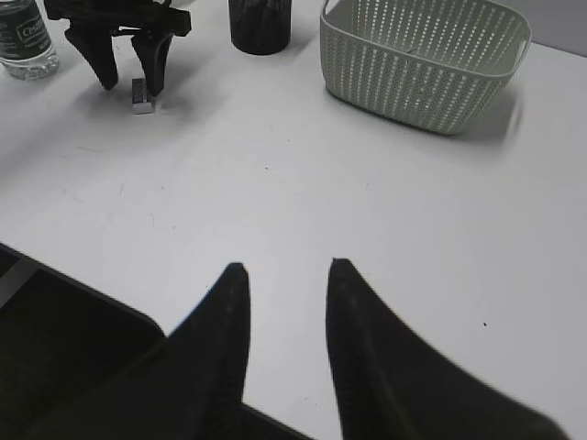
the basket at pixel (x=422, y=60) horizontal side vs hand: right
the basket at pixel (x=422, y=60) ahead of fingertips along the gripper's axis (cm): 33
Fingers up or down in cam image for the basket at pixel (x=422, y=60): up
